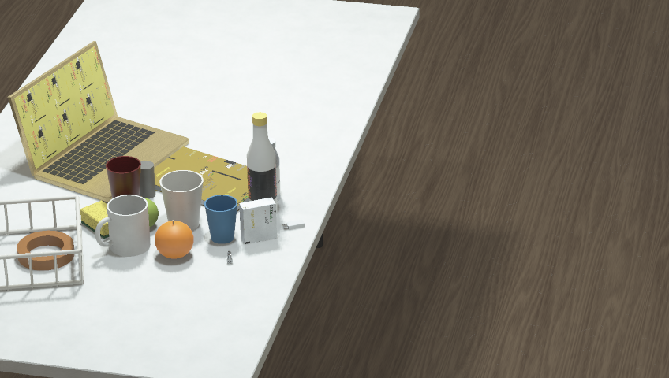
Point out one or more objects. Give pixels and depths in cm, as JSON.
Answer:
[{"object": "cup", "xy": [221, 217], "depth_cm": 463.0}]

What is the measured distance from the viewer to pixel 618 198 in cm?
631.8

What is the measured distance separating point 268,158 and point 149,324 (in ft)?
1.559

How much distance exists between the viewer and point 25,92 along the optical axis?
191.78 inches

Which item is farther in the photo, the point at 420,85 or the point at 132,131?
the point at 420,85

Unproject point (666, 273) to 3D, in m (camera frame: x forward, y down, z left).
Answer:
(5.982, 0.223, -0.872)

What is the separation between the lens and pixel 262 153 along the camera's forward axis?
4.680m

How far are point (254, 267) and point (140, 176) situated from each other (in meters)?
0.344

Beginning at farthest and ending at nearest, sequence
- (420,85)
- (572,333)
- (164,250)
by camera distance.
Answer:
(420,85), (572,333), (164,250)

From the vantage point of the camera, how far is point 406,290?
5.930 m

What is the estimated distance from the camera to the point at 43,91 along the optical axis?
16.136 feet

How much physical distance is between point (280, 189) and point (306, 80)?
0.533m

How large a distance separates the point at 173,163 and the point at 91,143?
0.210m

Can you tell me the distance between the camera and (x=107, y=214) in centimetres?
462.1

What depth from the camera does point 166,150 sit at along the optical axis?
498.7 cm

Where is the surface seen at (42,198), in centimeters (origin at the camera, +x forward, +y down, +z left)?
(468.2, 1.9, 60.2)

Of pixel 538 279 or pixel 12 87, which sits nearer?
pixel 538 279

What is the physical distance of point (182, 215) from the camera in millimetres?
4686
